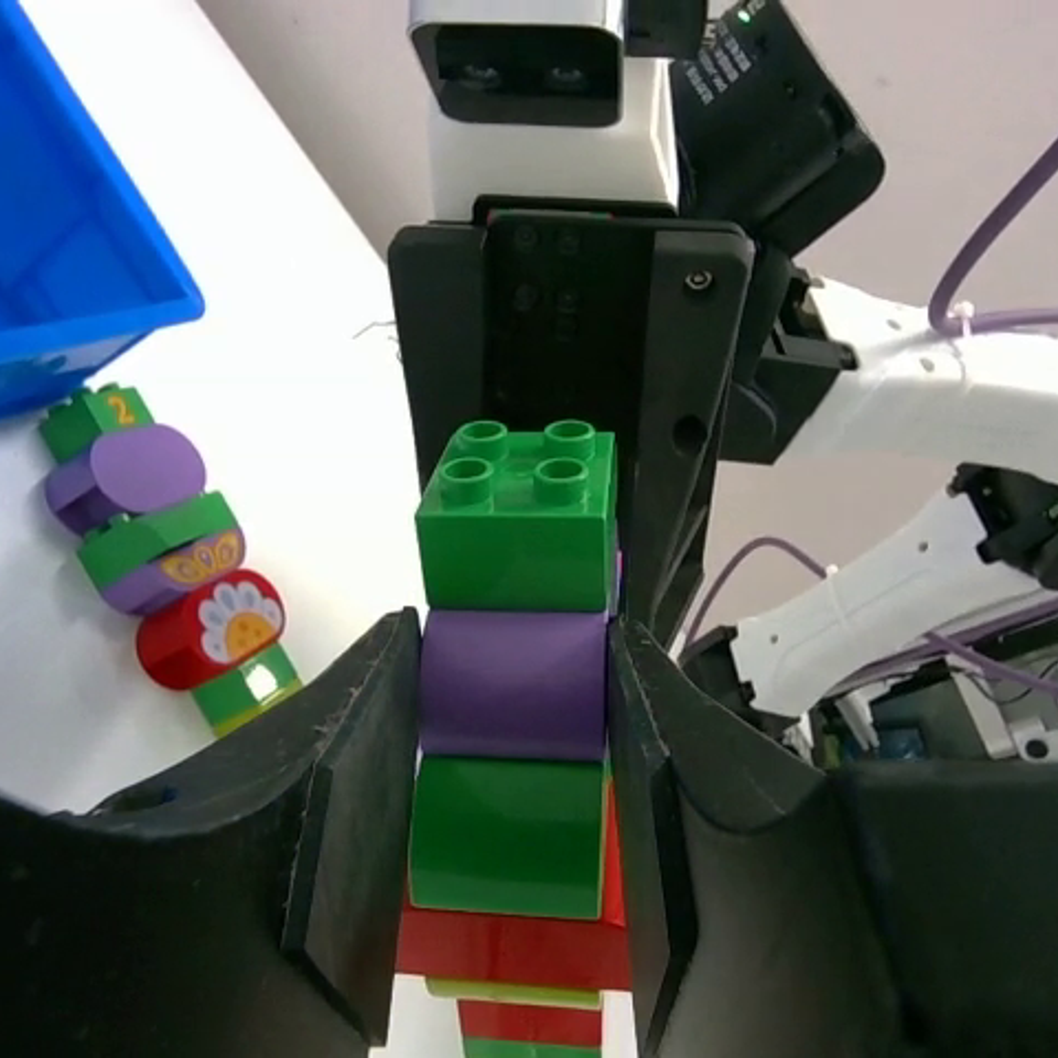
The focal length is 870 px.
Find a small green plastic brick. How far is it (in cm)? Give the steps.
Pixel: (95, 413)
Edges: (45, 438), (140, 396)
Span in pixels = sqrt((140 - 45)**2 + (438 - 396)**2) = 104 px
Physical span ~ 4.3 cm
Depth = focal length * physical span / span in pixels = 870 * 4.3 / 104 = 36.0 cm
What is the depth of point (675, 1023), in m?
0.079
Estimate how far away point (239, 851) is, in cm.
6.1
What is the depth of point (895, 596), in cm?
52.1
